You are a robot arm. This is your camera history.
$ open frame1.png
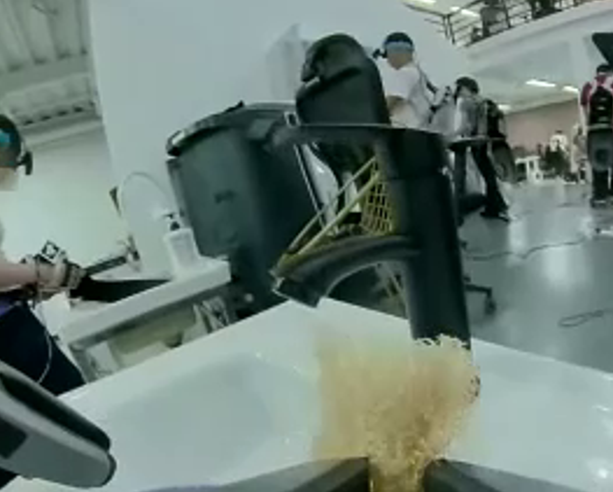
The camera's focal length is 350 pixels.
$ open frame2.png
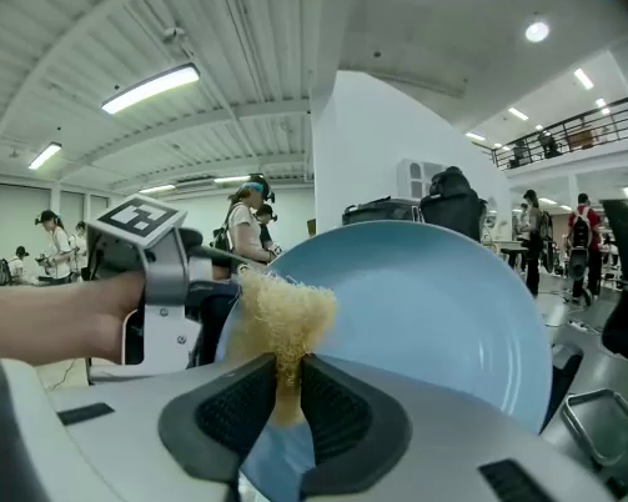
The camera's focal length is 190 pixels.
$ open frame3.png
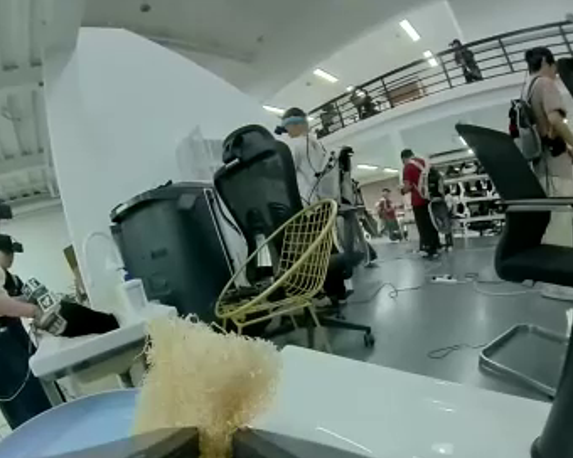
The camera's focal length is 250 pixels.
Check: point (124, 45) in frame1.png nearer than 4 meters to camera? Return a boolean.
true
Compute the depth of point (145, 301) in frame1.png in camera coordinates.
It's about 0.91 meters away.
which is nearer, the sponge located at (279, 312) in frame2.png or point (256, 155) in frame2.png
The sponge located at (279, 312) in frame2.png is the nearer one.
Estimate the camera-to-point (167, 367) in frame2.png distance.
Roughly 0.08 meters.
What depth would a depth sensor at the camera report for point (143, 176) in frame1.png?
1.71 meters from the camera.
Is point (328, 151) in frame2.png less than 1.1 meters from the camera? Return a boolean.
false
